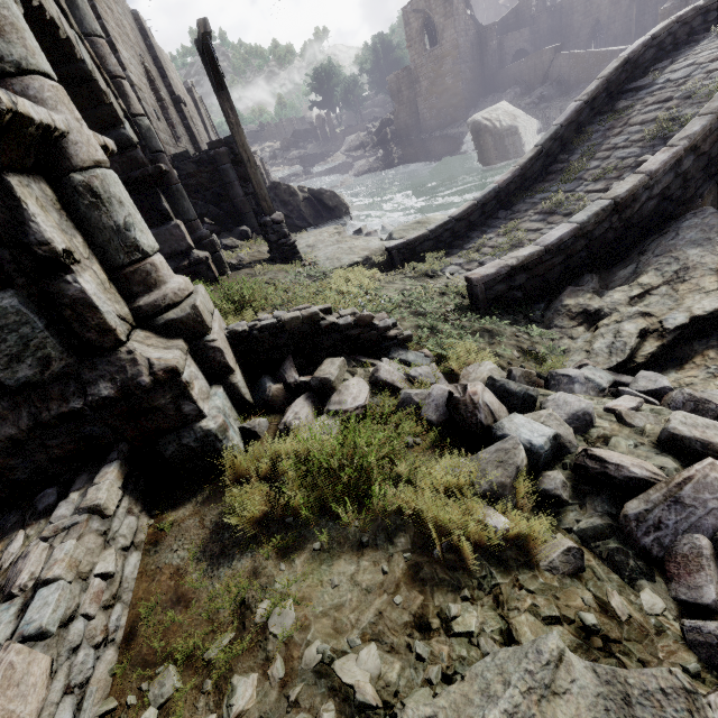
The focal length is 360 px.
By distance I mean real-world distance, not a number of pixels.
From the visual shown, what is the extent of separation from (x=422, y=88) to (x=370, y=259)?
1627 inches

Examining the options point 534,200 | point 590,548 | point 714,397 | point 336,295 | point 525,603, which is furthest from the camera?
point 534,200

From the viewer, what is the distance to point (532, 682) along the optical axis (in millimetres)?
1366

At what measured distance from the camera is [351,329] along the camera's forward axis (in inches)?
171

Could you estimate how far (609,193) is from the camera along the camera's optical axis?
6.25 meters

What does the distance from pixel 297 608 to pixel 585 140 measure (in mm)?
11514

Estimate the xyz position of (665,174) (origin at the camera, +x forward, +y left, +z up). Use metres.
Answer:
(6.20, -5.30, 3.19)

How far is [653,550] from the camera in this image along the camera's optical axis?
230 cm

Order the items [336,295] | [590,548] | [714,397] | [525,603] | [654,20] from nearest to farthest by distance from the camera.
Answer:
[525,603], [590,548], [714,397], [336,295], [654,20]

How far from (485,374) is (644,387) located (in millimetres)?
1731

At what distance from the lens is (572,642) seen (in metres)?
1.89

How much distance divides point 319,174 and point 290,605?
2001 inches

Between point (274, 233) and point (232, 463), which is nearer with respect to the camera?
point (232, 463)

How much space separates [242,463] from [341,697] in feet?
5.59

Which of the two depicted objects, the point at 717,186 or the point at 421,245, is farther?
the point at 421,245

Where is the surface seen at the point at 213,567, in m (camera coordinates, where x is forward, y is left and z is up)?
(2.42, 0.98, -1.40)

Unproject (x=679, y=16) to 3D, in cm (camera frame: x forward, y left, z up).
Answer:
(888, -793, 848)

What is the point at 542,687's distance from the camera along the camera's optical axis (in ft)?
4.50

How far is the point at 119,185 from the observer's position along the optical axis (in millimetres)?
3100

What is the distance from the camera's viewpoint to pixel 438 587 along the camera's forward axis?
85.5 inches

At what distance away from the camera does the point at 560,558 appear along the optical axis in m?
2.27

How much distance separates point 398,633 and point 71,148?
13.2 ft

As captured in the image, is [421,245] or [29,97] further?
[421,245]
